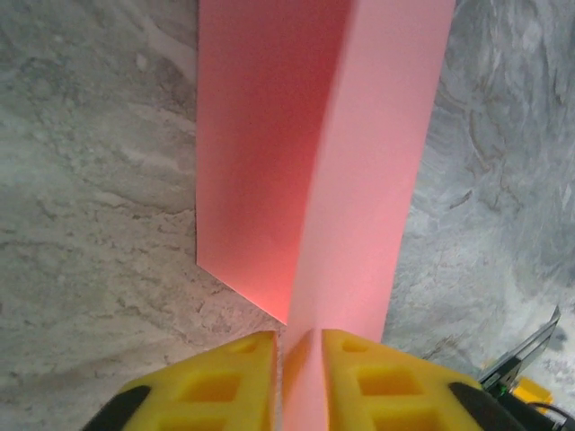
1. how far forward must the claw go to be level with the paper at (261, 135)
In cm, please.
1.1
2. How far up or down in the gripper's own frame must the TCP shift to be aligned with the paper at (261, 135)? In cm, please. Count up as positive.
5.4
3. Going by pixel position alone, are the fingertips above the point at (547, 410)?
yes
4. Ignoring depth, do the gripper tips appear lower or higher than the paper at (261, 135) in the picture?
lower
